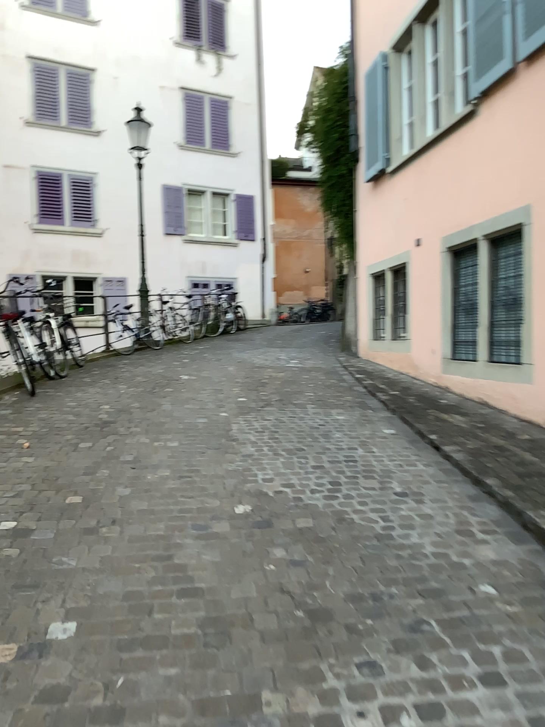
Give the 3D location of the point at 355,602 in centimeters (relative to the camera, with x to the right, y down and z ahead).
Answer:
(32, 94, 230)

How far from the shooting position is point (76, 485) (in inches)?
135

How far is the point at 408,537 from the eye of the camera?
2.85 metres

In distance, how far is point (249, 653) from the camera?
1.99 m

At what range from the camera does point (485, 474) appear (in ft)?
11.8

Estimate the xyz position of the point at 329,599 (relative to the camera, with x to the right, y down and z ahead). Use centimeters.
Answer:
(22, 93, 231)

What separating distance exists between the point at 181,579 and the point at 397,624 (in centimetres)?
86

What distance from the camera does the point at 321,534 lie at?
113 inches

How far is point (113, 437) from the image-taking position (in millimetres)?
4352

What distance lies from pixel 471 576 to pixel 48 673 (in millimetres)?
1637

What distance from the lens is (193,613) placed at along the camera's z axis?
86.8 inches

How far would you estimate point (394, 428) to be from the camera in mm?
4766

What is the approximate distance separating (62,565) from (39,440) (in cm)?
193

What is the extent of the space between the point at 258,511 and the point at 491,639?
135cm

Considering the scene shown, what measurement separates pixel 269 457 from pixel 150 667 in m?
2.15

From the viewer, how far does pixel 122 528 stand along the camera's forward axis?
288 centimetres

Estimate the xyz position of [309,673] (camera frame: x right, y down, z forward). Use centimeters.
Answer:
(12, 100, 190)
